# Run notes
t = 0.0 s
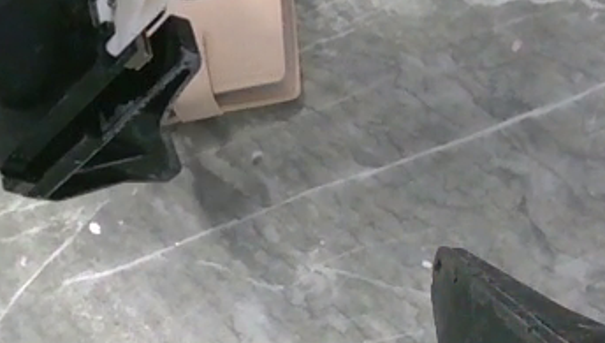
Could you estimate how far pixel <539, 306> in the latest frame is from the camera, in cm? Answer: 11 cm
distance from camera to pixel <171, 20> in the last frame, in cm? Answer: 26 cm
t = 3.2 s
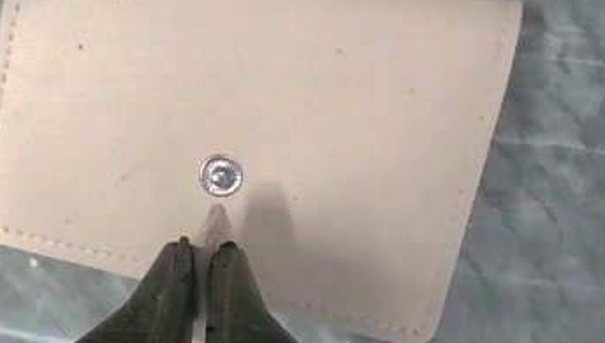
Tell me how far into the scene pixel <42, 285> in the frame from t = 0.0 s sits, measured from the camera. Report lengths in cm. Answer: 39 cm
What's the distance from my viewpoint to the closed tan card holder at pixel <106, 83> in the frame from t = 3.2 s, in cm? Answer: 16 cm
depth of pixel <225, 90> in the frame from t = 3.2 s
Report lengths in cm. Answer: 16 cm
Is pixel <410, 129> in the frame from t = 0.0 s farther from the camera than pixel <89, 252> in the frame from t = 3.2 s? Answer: Yes
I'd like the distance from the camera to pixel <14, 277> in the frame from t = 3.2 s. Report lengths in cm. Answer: 20 cm
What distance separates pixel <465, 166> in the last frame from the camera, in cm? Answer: 16 cm
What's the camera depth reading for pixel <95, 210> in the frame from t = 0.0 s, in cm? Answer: 40 cm
